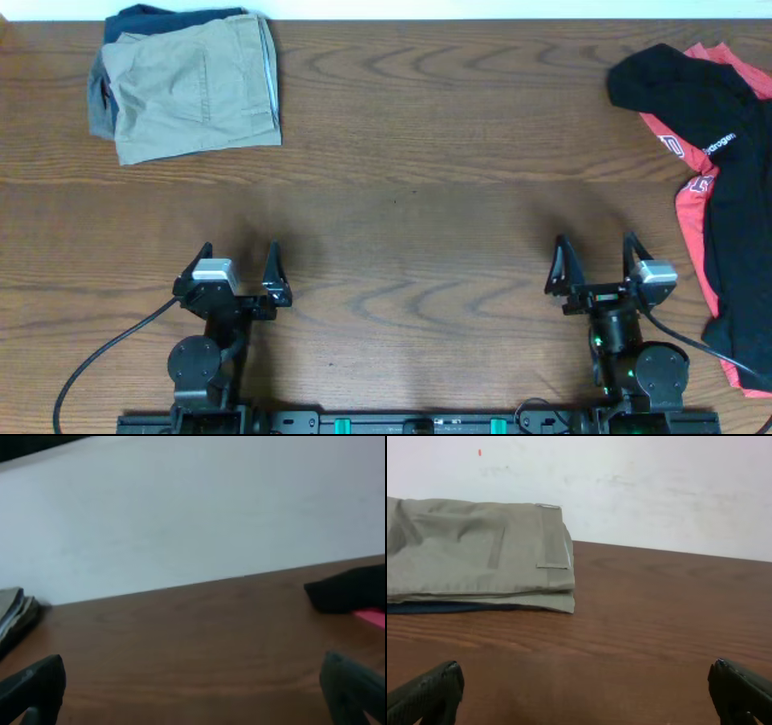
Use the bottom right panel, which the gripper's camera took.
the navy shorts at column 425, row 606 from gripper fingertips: 33 centimeters
